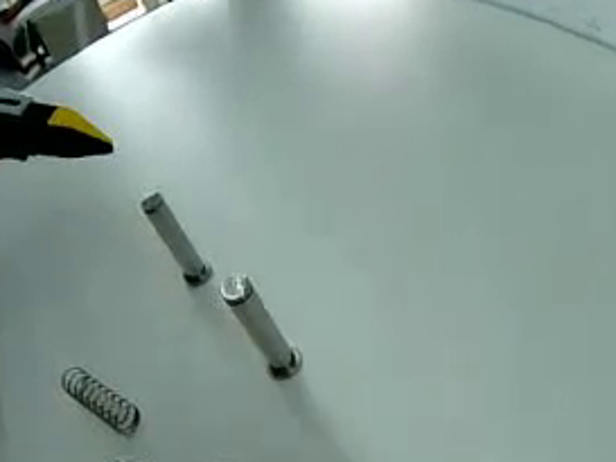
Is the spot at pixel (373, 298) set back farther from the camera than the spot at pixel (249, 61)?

nope

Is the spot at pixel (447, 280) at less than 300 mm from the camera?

yep

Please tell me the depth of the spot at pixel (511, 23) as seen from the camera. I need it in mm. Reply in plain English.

The spot at pixel (511, 23) sits about 396 mm away.

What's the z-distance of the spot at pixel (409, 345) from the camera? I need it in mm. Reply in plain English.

The spot at pixel (409, 345) sits about 199 mm away.

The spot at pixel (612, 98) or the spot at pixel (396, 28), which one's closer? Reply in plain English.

The spot at pixel (612, 98), I think.

